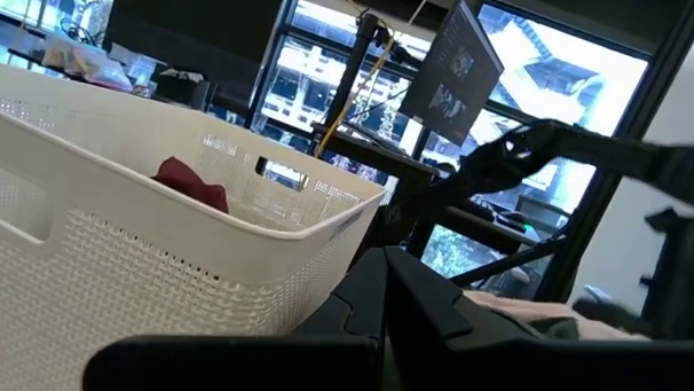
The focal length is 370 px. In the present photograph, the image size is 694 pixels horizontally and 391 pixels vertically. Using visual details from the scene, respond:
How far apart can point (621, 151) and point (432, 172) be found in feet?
1.989

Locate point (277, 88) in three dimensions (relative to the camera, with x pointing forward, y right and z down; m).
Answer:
(2.976, -0.557, -0.854)

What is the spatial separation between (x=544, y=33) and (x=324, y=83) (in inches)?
64.31

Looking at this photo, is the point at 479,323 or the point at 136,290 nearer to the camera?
the point at 479,323

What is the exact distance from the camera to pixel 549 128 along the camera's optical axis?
1.662 ft

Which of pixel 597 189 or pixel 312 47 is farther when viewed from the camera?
pixel 312 47

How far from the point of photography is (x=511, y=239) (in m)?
0.921

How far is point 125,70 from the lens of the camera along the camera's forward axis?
88.44 inches

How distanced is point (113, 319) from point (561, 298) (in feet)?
2.506

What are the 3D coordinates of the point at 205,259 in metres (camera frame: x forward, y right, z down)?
(0.147, -0.057, 0.026)

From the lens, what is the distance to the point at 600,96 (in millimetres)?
2639

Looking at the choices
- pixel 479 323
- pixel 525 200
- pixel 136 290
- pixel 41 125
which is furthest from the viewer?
pixel 525 200

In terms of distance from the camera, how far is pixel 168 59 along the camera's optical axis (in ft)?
9.018

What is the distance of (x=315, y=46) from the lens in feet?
9.529

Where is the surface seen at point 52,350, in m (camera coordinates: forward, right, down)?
(0.172, -0.141, 0.074)

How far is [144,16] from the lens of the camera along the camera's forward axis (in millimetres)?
2728

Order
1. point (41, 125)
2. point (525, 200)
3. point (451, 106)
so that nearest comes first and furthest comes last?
point (41, 125)
point (451, 106)
point (525, 200)

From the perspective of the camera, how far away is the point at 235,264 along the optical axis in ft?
0.477

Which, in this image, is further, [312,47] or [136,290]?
[312,47]

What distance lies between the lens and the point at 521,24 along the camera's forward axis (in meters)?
2.679

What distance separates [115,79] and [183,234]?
2.487 meters

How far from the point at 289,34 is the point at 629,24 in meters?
2.389

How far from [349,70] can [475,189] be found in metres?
0.701
